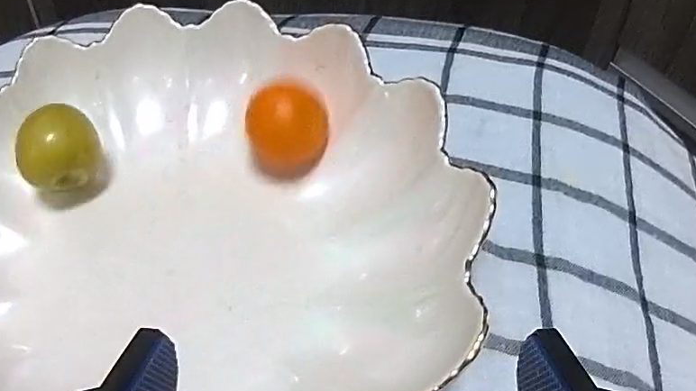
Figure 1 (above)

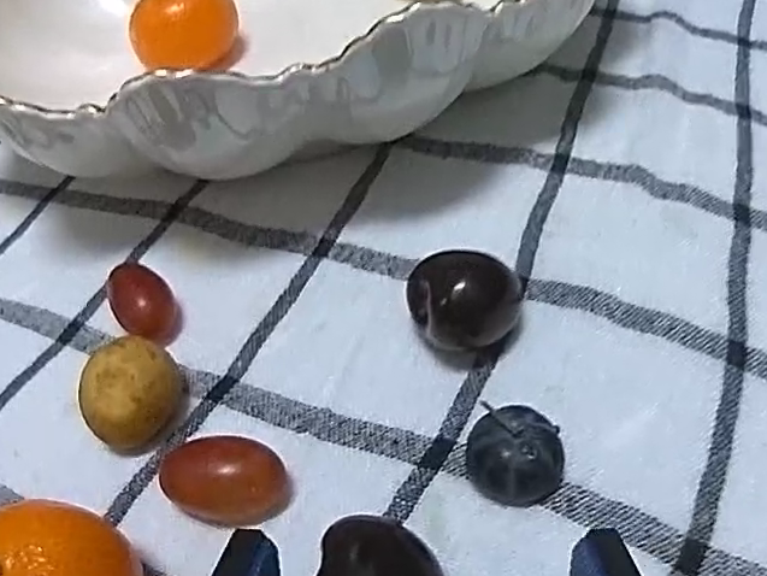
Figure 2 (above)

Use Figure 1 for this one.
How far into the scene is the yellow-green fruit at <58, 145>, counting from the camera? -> about 24.5 centimeters
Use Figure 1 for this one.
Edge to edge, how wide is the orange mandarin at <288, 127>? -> about 4.2 centimeters
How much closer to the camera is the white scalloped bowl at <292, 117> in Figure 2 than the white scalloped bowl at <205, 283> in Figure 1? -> 6.9 centimeters
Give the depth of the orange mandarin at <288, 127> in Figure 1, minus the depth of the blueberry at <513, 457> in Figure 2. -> 12.1 centimeters
